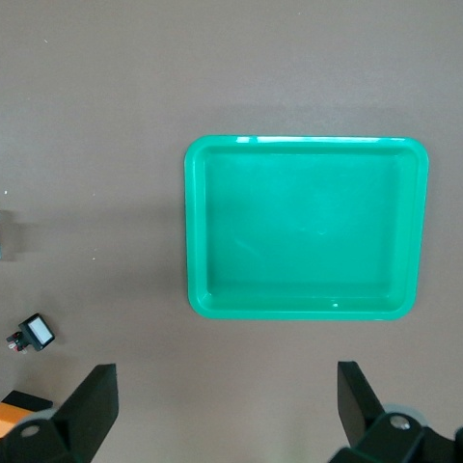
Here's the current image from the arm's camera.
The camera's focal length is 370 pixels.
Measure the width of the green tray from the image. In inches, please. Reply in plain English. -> Probably around 12.9 inches.
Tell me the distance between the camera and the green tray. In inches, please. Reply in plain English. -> It's about 21.5 inches away.
